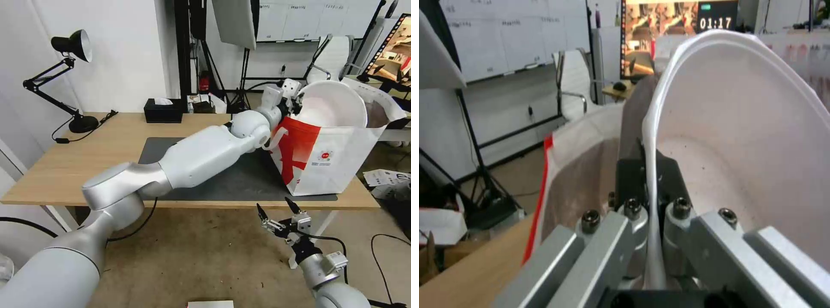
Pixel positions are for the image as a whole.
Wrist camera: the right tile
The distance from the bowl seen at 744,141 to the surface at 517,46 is 2.64 metres.
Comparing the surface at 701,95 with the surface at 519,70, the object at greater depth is the surface at 519,70.
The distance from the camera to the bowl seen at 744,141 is 0.23 metres.
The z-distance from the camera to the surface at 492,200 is 1.89 metres.
